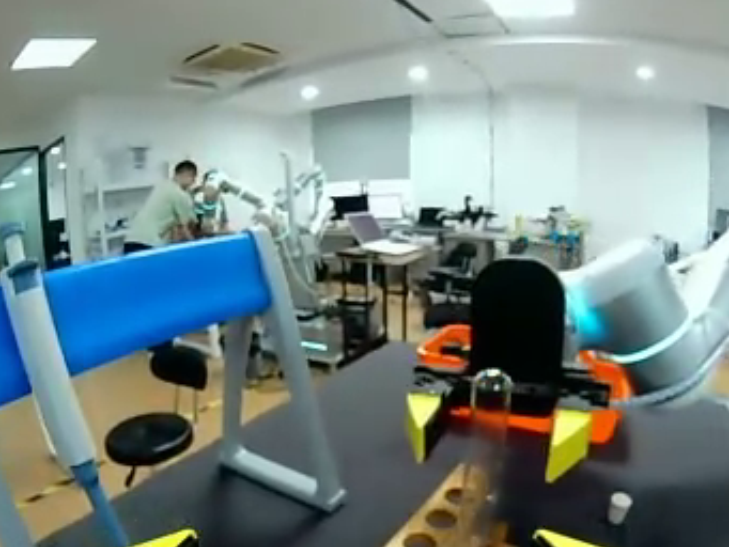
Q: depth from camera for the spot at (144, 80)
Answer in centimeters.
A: 411.0 centimeters.
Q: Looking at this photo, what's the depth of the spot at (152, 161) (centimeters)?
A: 462.6 centimeters.
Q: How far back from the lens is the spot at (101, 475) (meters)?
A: 1.628 meters.
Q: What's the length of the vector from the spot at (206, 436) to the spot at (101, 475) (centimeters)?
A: 56.3 centimeters.
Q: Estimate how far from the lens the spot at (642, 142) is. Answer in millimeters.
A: 4320 millimeters.
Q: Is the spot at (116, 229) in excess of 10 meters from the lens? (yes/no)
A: No.
